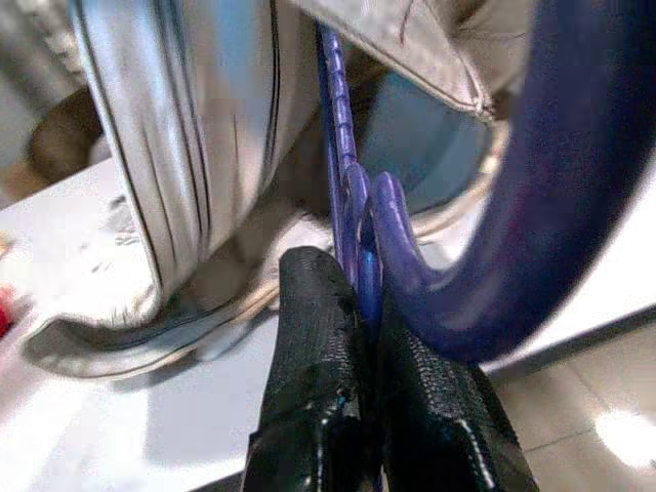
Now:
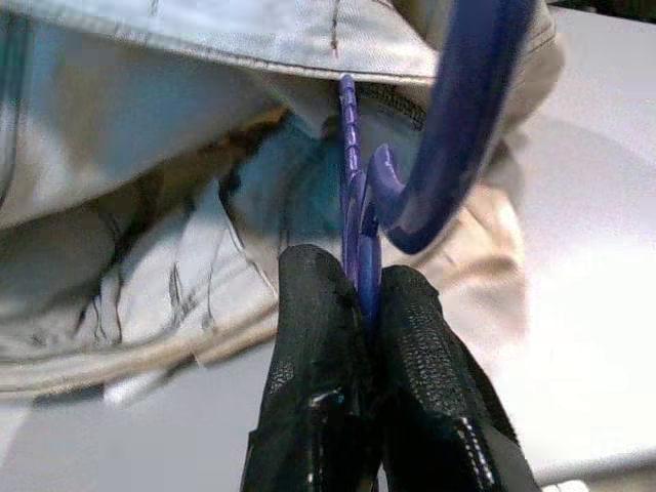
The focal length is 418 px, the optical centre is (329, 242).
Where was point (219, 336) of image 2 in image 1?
hidden
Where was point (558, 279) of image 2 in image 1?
hidden
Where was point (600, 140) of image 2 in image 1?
hidden
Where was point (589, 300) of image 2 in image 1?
hidden
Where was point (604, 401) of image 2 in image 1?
[634, 271]
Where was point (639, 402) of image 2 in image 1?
out of view
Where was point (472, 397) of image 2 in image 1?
on the gripper
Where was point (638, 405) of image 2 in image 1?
out of view
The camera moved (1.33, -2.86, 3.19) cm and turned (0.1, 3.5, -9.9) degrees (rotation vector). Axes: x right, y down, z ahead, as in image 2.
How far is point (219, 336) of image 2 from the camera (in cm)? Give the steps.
Match in image 1: hidden, so can't triangulate
Depth ≈ 20.5 cm
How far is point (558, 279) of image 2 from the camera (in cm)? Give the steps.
Match in image 1: hidden, so can't triangulate
Depth ≈ 22.8 cm
